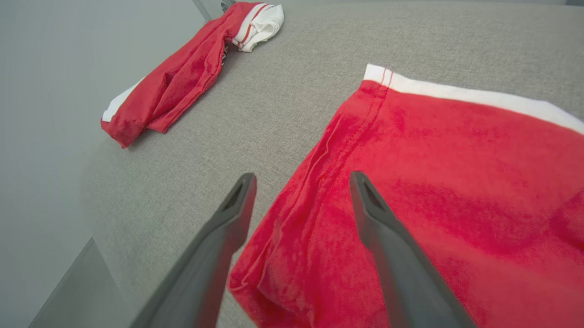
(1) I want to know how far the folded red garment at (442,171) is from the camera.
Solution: ~16.1 cm
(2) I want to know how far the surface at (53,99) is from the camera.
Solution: ~58.6 cm
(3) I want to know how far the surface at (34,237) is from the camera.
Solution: ~63.2 cm
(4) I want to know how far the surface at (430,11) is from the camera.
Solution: ~27.0 cm
